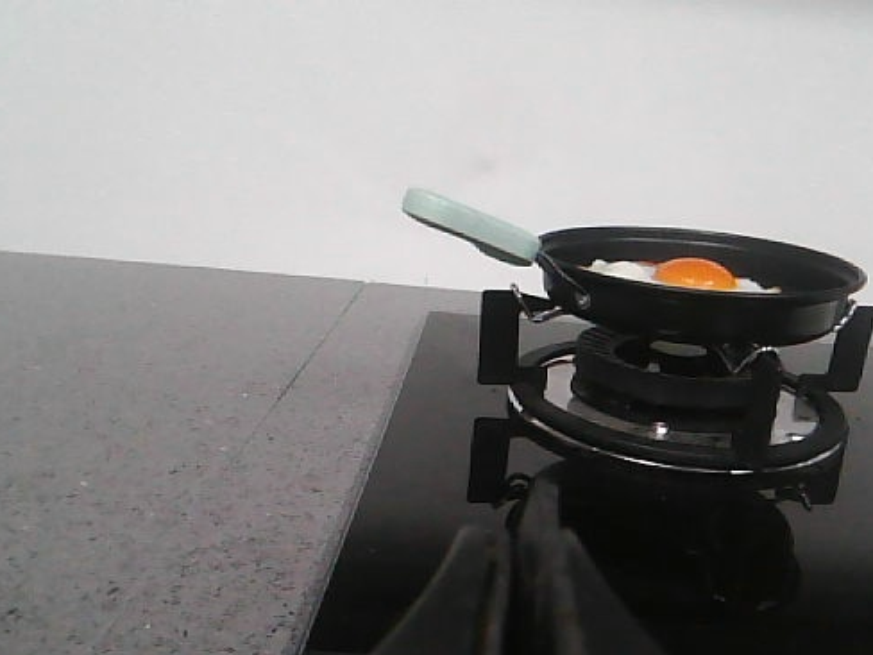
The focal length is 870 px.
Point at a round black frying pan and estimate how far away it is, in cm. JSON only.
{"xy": [634, 308], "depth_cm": 38.3}
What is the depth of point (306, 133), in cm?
68.4
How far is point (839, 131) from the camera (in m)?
0.693
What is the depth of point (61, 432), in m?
0.398
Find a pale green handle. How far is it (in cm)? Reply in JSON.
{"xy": [501, 240], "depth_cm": 37.0}
